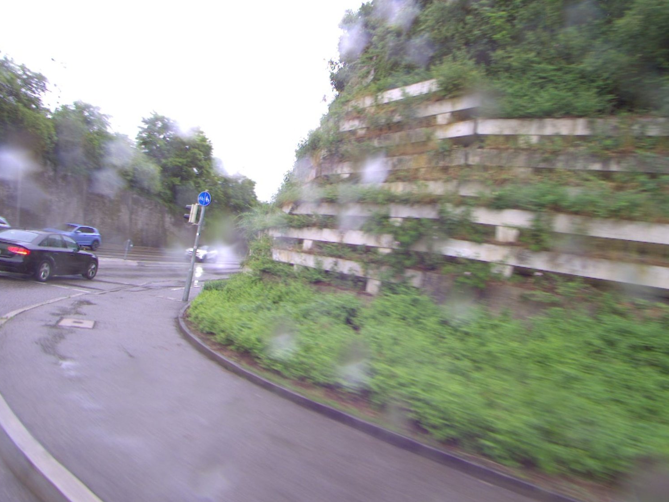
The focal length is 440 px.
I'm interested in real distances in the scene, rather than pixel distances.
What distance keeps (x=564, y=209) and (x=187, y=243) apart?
1920 inches

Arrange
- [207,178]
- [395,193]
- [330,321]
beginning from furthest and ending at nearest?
[207,178], [395,193], [330,321]

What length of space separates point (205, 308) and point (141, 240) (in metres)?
37.1

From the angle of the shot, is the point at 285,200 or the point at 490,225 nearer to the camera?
the point at 490,225

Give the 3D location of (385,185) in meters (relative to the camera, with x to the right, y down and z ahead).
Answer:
(1.06, -1.31, 9.22)

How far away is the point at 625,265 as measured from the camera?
606 centimetres

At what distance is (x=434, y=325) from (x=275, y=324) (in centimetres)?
237

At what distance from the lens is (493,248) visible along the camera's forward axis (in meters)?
6.92

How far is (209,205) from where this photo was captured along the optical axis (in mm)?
13041

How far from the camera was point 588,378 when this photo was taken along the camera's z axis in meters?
4.74

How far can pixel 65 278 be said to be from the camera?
14148 millimetres

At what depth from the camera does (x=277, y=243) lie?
10775 mm

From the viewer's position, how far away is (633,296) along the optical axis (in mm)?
6098

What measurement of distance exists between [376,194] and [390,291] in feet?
7.03

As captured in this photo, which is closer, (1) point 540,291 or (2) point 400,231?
(1) point 540,291

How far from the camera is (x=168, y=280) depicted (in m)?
20.7

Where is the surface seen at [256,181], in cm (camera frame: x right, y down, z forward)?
(-1295, -1099, 7271)

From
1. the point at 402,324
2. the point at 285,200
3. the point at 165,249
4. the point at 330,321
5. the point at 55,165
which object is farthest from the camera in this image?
the point at 165,249

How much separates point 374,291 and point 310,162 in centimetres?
643

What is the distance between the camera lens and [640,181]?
21.2 ft

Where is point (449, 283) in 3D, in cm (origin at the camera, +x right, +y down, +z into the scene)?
(181, 49, 700)

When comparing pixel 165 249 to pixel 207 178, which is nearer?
pixel 165 249

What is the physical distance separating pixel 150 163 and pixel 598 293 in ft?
146
